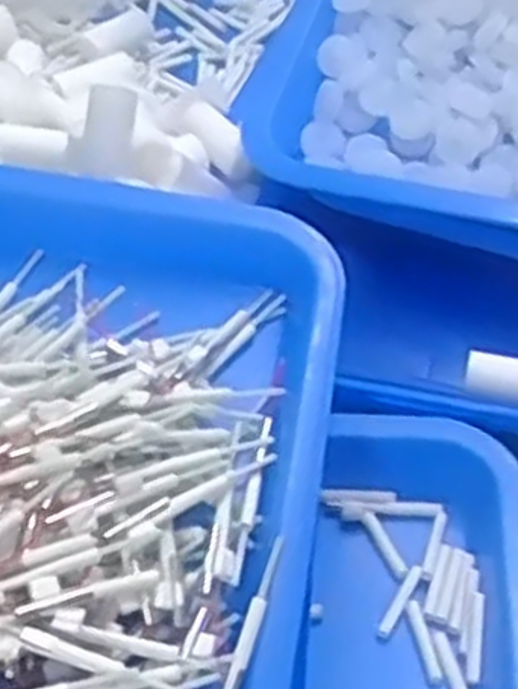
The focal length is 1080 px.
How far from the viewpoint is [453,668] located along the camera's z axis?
0.37 metres

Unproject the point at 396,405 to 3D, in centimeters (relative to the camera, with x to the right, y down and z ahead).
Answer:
(5.5, 2.4, 42.8)

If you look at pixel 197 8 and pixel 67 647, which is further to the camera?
pixel 197 8

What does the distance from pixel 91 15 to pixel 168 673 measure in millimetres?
434

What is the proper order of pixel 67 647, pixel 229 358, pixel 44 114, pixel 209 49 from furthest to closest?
1. pixel 209 49
2. pixel 44 114
3. pixel 229 358
4. pixel 67 647

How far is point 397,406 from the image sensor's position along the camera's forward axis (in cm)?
42.8

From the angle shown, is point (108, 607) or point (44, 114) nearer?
point (108, 607)

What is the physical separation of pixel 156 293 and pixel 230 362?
50 millimetres

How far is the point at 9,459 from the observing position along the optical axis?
351 mm

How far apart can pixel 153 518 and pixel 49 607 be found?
0.140 ft

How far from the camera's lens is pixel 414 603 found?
0.39 metres

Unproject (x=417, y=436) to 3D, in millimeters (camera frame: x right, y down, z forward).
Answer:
(61, 35, 413)

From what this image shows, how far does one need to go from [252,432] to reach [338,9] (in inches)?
9.95

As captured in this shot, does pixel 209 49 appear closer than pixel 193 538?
No

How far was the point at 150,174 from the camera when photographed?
0.47 m

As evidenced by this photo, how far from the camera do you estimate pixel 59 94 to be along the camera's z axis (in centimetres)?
54.2

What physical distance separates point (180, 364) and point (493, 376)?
137mm

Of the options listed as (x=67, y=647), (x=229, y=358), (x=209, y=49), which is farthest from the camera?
(x=209, y=49)

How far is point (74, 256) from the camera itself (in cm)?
43.7

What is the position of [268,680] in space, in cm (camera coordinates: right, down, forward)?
(0.3, 9.9, 32.7)

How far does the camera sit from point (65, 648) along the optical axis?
0.33 m

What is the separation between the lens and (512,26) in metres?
0.51

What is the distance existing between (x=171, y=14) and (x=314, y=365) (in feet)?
1.08
